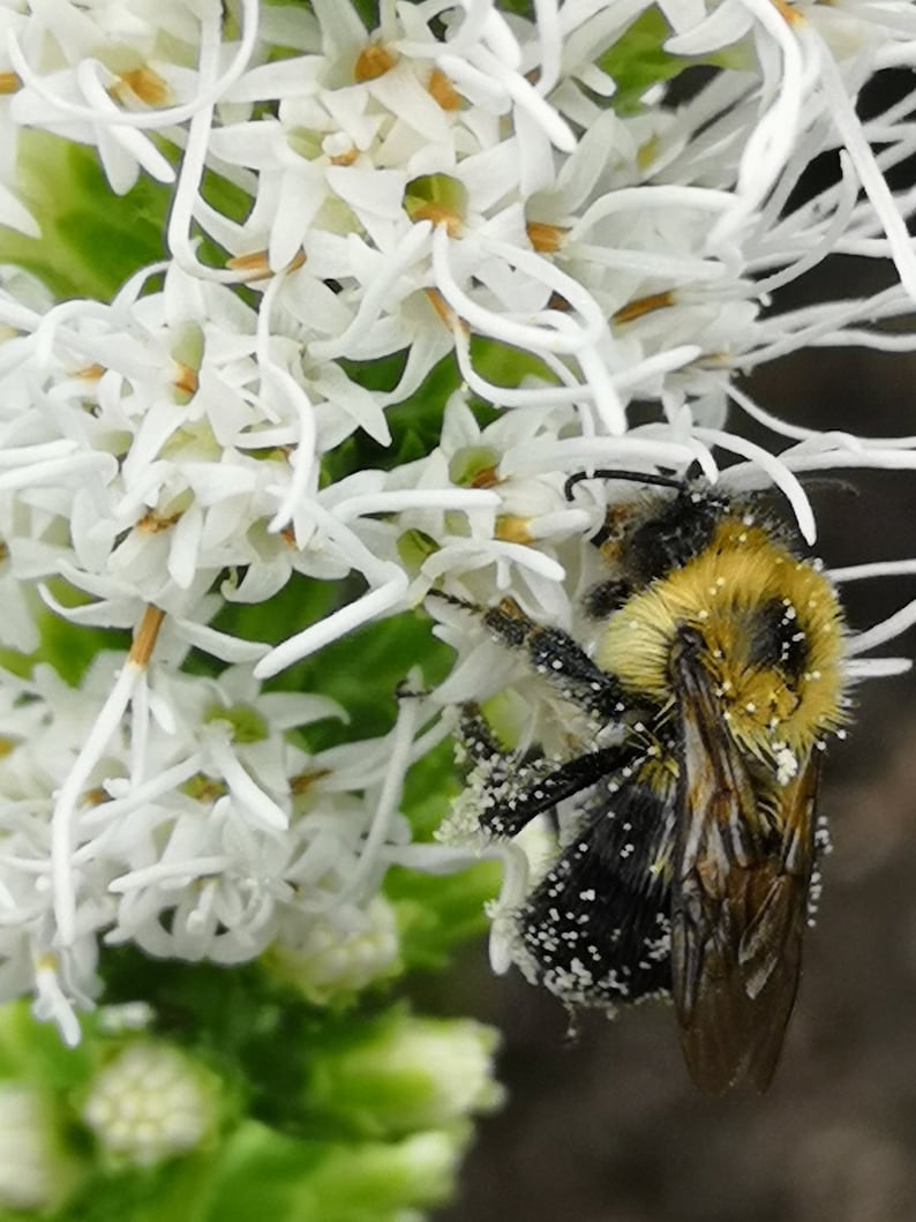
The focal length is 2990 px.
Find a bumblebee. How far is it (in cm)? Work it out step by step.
Pixel: (681, 773)
Edges: (690, 485), (695, 1081)
Apparent size = sqrt((695 - 690)**2 + (1081 - 485)**2) = 596 px
True size ~ 1.7 cm
Depth = focal length * true size / apparent size = 2990 * 1.7 / 596 = 8.5 cm
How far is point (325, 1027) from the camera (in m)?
0.09
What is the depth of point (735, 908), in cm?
7.9
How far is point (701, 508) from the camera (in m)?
0.08
